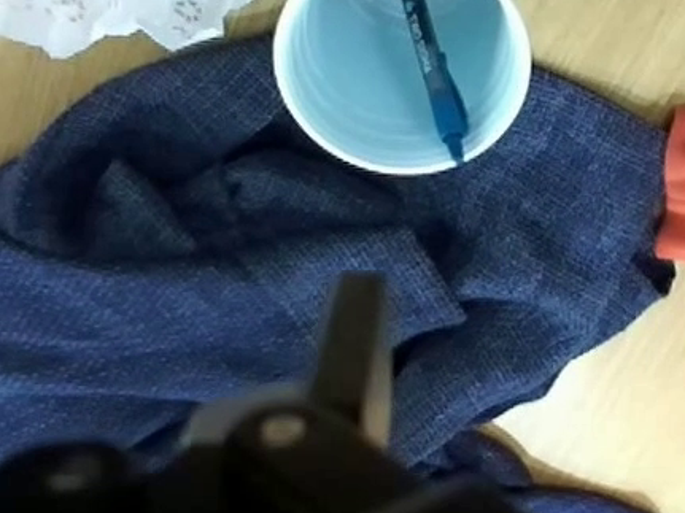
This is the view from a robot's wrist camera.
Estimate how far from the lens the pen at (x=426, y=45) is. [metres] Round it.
0.47 m

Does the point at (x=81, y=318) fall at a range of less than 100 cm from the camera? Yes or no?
yes

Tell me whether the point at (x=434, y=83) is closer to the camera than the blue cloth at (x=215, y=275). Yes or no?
yes

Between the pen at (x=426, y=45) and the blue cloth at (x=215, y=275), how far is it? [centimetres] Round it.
17 cm

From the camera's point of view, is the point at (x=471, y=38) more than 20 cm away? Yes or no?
yes

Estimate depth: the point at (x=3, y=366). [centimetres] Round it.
59 cm

